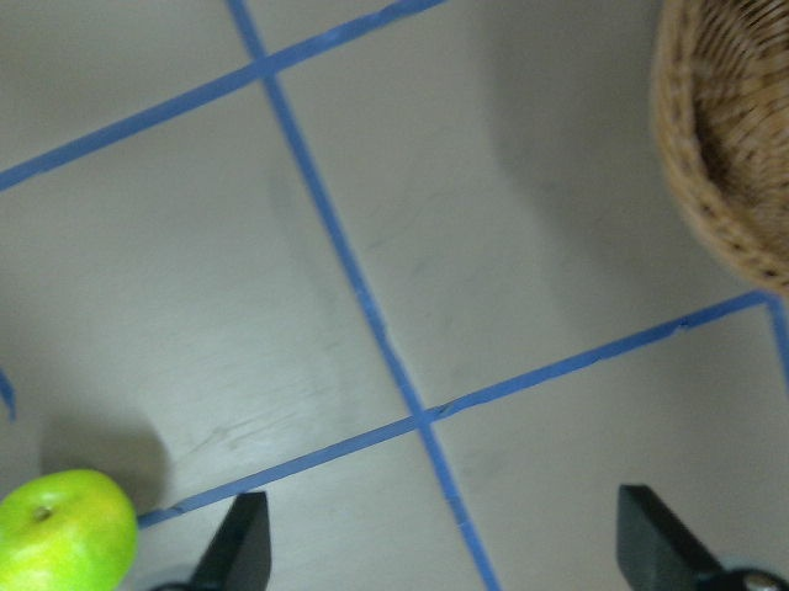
[request] If the camera image were accidentally flipped horizontally once, which side of the gripper would the apple at 67,522 be on, left or right?
[reply] Right
[request] Of the left or right border of the picture, which does the basket at 721,54 sit away from?
[reply] Left
